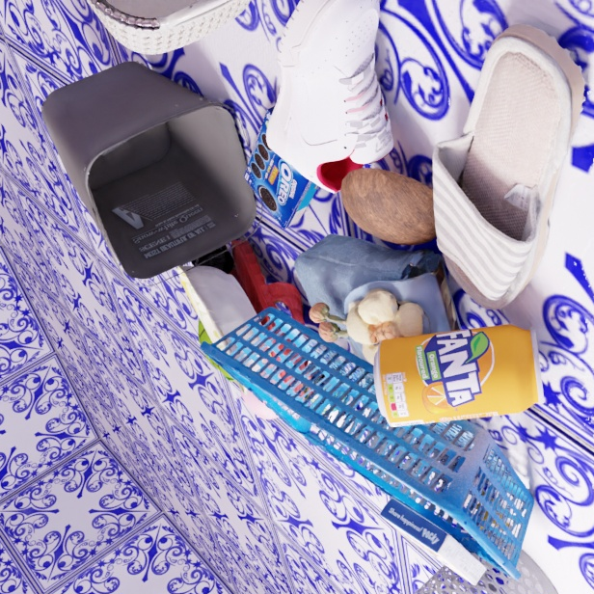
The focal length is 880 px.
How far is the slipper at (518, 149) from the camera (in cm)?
68.7
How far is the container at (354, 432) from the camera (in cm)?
95.9
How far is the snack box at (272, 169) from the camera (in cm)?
97.5
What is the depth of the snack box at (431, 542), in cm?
98.1
